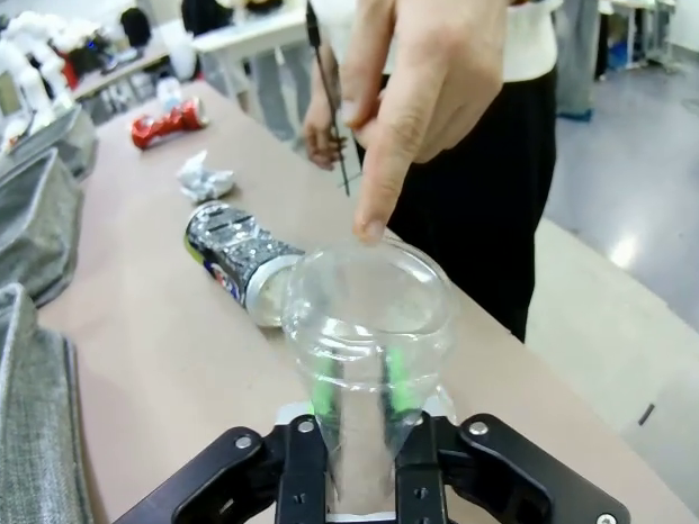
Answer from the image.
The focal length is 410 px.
Please identify which of the surface at column 230, row 35 and the surface at column 600, row 318 is nearest the camera. -> surface at column 600, row 318
what is distance of the surface at column 233, row 261 to the camera
(in cm) Digits only. -> 25.2
What is the direct line distance between the surface at column 276, row 328 and the surface at column 233, row 261, in cm? Digits only. -> 5.3
how far is it the surface at column 173, row 307 to the surface at column 600, row 318
(in cm) Digits only. -> 133.3
What's the additional depth of the surface at column 173, row 307 compared with the surface at column 573, row 504, in cm? Digits only. -> 23.3
Which of these is closer to the viewer: the surface at column 669, row 110 or the surface at column 276, row 328? -> surface at column 276, row 328
